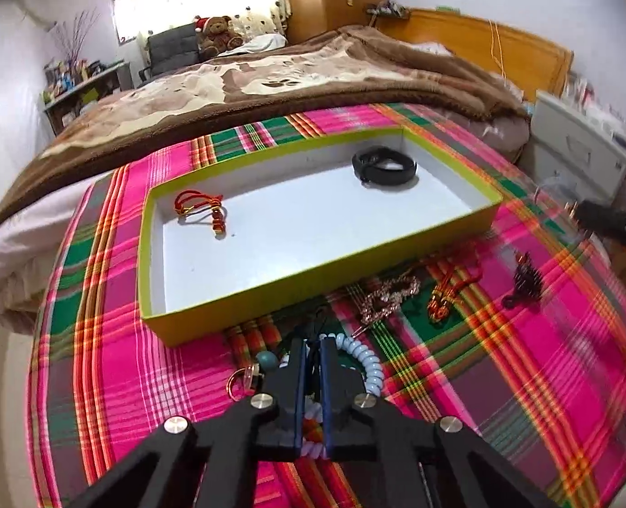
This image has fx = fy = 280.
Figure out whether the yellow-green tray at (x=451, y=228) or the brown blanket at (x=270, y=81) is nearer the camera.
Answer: the yellow-green tray
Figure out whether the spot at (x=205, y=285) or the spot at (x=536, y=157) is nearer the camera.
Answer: the spot at (x=205, y=285)
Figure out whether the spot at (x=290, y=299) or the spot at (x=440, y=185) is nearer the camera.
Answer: the spot at (x=290, y=299)
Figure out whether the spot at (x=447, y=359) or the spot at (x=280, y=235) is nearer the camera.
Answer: the spot at (x=447, y=359)
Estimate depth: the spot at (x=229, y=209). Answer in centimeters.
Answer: ~23.8 cm
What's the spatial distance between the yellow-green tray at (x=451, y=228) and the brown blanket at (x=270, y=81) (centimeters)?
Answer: ~93.2 cm
